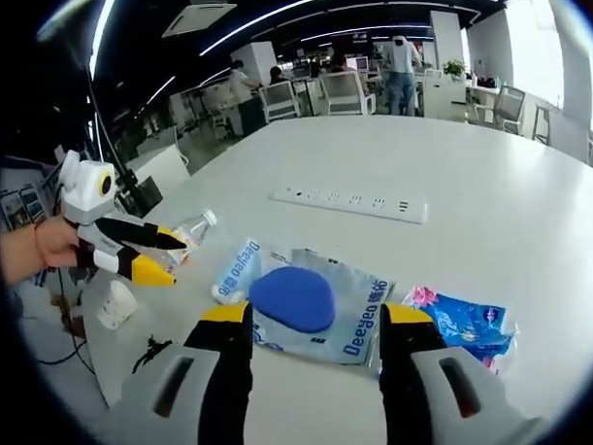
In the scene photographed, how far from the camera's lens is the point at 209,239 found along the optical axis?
365 millimetres

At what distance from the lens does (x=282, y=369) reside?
17.2cm

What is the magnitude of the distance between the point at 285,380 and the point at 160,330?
20.9 centimetres

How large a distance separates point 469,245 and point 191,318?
40.0 cm

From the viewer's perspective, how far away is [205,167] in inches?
27.99

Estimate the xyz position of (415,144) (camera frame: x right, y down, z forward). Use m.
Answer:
(0.316, -0.207, 0.450)

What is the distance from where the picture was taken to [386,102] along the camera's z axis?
2.021 m

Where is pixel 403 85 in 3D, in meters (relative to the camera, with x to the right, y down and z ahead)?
(1.225, -1.606, 1.758)

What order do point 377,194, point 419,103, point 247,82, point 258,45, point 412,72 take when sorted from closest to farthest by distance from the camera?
point 377,194 < point 412,72 < point 419,103 < point 247,82 < point 258,45

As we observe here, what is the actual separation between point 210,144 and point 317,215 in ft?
15.291

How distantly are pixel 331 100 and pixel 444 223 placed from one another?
2.233 m

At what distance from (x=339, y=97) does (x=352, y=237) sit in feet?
7.218

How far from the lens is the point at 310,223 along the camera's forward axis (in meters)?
0.327

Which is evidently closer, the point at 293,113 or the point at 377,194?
the point at 377,194

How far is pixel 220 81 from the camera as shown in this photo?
14.095 ft

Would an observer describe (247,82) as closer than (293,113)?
No

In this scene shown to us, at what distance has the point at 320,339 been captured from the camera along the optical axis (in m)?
0.177

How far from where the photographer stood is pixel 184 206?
50.4 cm

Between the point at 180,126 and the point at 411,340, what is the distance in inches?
229.24

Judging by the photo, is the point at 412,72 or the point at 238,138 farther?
the point at 238,138

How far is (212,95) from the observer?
14.089ft

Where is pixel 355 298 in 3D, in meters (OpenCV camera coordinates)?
(0.061, 0.082, 0.201)

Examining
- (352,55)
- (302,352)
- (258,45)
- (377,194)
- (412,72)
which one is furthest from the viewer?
(258,45)
